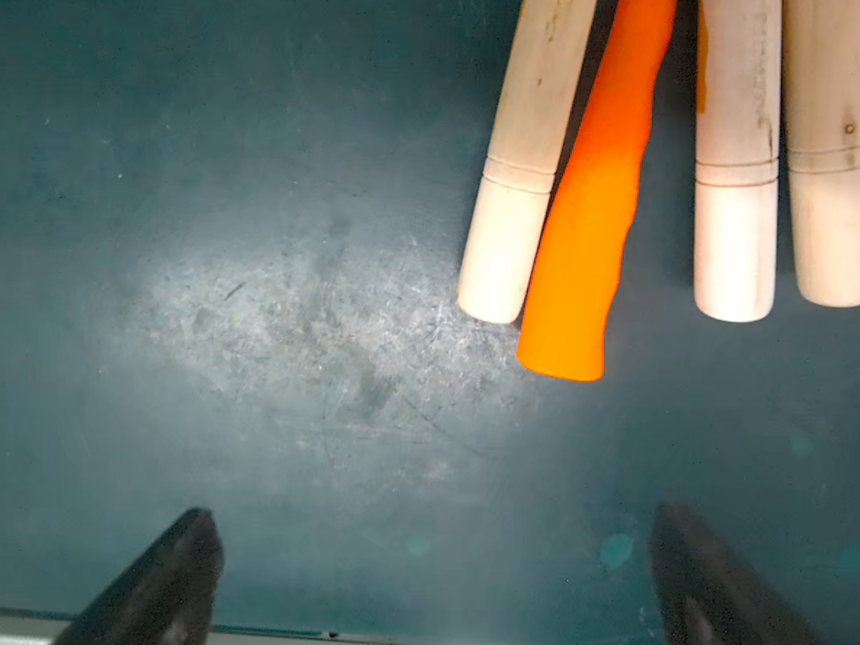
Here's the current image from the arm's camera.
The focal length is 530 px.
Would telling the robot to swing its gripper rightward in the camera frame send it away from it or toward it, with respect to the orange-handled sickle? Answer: toward it
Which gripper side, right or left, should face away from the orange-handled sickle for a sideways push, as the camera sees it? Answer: left
